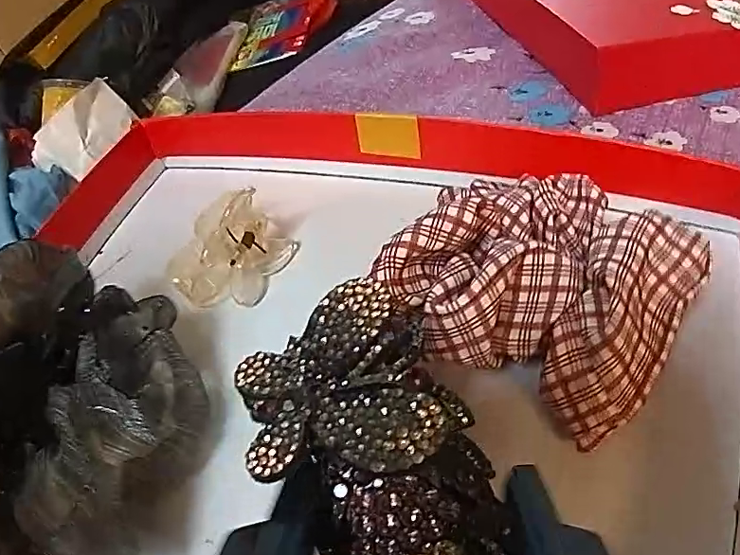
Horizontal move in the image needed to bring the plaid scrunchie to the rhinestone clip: left.
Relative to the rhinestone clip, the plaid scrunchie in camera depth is farther.
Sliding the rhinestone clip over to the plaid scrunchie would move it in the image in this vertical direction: up.
